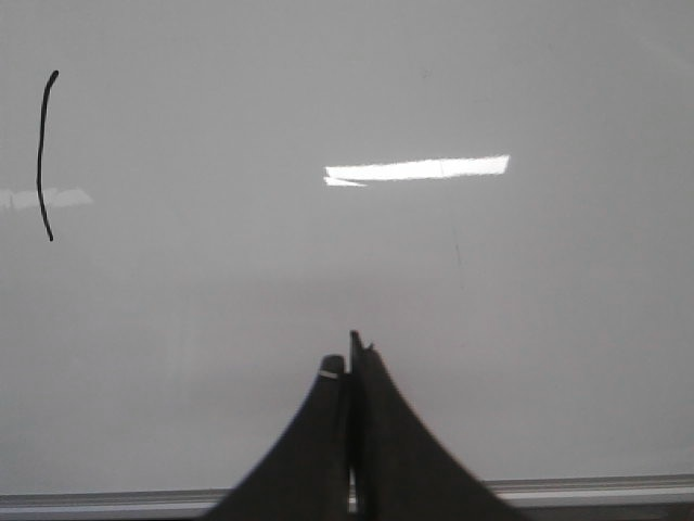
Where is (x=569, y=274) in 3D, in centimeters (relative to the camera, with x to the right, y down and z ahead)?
(14.6, 1.7, 34.8)

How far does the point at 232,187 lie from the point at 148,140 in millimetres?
64

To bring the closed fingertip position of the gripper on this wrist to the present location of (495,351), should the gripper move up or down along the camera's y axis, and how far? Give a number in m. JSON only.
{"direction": "down", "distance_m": 0.036}

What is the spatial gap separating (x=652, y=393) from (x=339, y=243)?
22.8cm

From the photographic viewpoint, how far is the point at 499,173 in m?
0.344

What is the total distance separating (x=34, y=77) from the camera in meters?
0.356

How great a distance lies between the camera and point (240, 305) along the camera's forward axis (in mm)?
358

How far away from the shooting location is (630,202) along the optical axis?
0.342 m

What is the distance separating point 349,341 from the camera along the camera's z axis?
0.357 meters

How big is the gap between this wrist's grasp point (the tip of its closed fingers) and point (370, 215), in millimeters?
239

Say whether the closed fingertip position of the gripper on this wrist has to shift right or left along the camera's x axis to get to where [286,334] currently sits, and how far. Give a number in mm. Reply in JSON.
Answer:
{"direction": "left", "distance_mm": 41}

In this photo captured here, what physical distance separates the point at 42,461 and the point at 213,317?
0.157m

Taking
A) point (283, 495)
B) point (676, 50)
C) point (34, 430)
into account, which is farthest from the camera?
point (34, 430)

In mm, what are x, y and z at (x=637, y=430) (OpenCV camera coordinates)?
(195, 121, 357)

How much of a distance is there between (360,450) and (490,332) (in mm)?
283

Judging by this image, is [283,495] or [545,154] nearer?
[283,495]

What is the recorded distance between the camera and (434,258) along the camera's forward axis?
0.349 m

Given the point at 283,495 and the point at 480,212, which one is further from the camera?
the point at 480,212

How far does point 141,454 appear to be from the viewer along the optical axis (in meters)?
0.369

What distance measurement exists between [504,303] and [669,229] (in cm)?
11.3

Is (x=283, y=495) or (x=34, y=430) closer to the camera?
(x=283, y=495)

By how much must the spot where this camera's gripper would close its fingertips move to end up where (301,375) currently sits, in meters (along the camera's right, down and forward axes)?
(-0.031, 0.054, 0.244)

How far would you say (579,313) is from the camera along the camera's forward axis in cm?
35.0

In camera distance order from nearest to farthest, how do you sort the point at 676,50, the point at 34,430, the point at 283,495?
the point at 283,495 → the point at 676,50 → the point at 34,430

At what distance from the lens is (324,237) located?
35.1cm

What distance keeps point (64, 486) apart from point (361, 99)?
1.091 feet

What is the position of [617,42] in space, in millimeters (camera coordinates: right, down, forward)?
(169, -127, 333)
